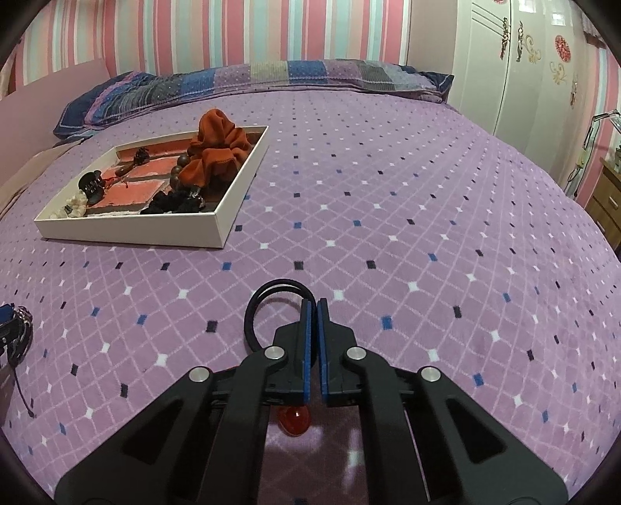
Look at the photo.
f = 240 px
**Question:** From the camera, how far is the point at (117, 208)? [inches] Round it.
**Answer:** ~9 in

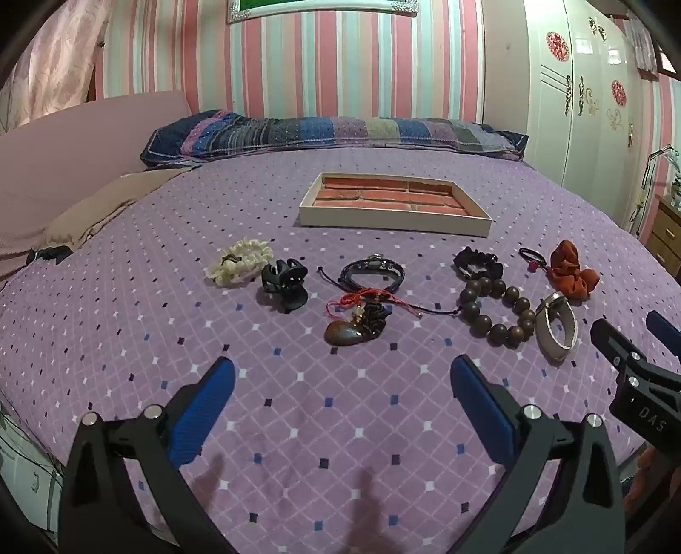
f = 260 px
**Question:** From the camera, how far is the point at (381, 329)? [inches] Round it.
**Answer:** ~10 in

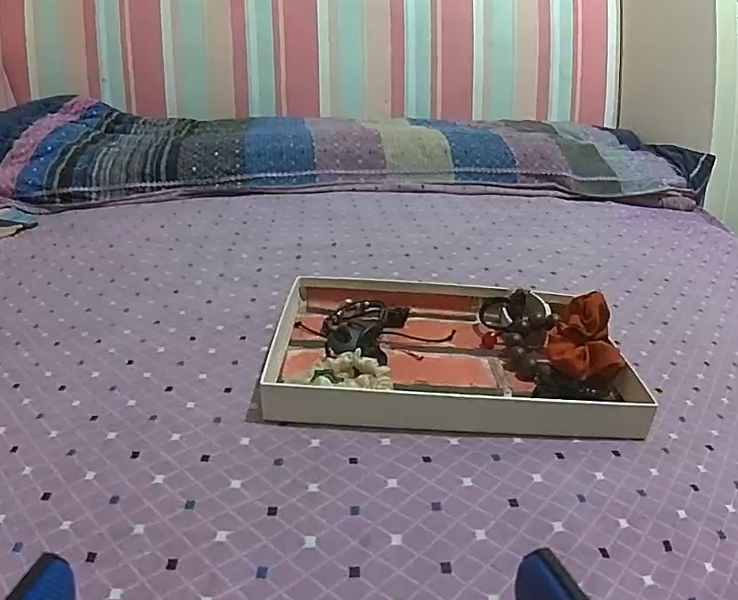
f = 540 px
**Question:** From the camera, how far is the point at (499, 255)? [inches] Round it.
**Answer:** ~34 in

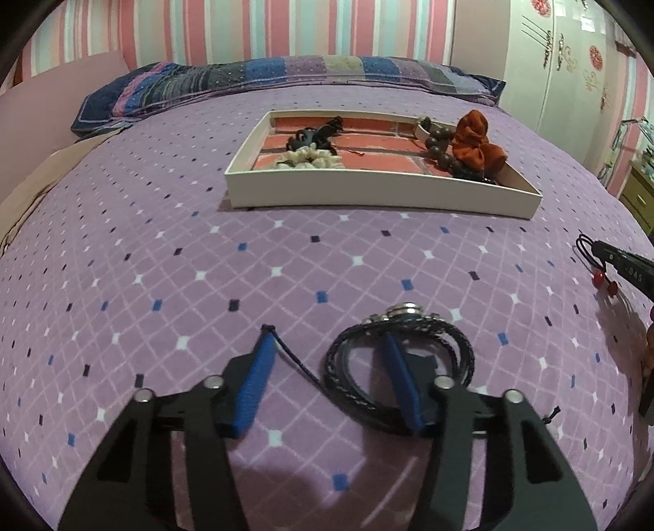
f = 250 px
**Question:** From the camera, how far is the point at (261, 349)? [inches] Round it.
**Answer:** ~4 in

